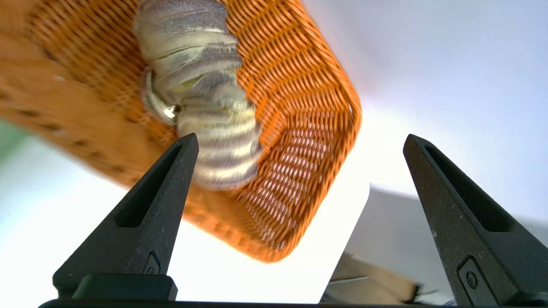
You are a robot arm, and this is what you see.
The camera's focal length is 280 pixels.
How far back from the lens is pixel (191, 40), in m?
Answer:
roughly 0.191m
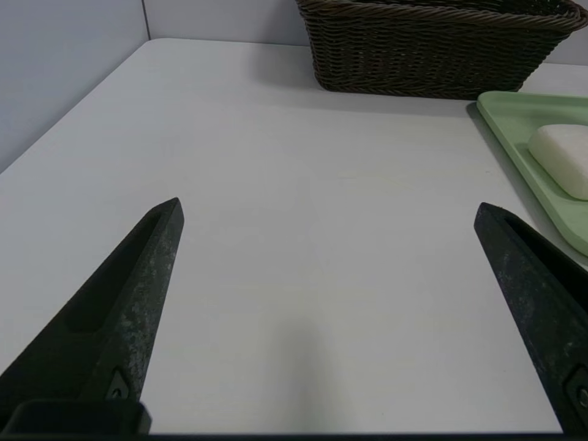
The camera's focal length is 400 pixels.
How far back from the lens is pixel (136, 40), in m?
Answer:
roughly 0.554m
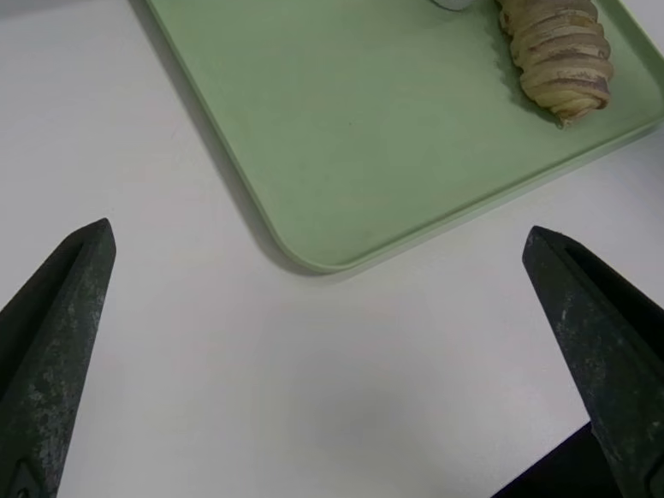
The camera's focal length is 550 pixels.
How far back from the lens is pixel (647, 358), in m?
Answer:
roughly 0.090m
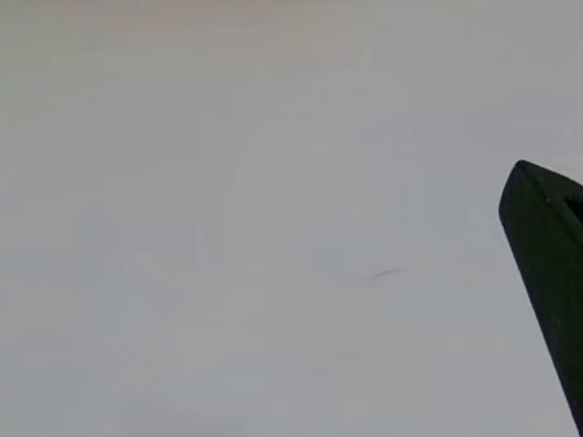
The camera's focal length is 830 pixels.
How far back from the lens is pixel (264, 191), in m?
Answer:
roughly 0.373m
